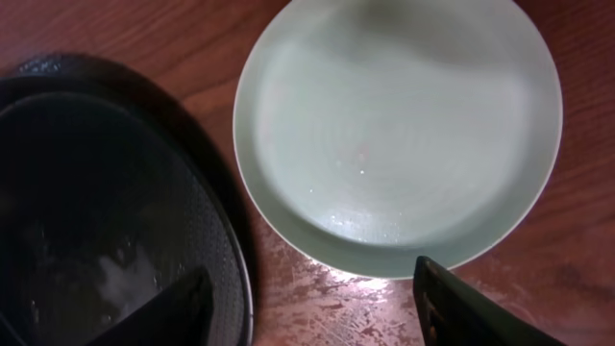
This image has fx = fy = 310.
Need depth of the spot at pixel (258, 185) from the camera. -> 21.9 cm
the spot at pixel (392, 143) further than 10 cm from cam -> yes
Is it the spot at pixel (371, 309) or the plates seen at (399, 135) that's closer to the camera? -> the plates seen at (399, 135)
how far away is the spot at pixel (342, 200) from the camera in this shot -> 22.2 cm
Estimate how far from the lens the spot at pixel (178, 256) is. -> 27.2 cm
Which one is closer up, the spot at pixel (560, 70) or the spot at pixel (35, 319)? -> the spot at pixel (560, 70)
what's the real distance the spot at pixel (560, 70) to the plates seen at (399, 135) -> 9.6 cm
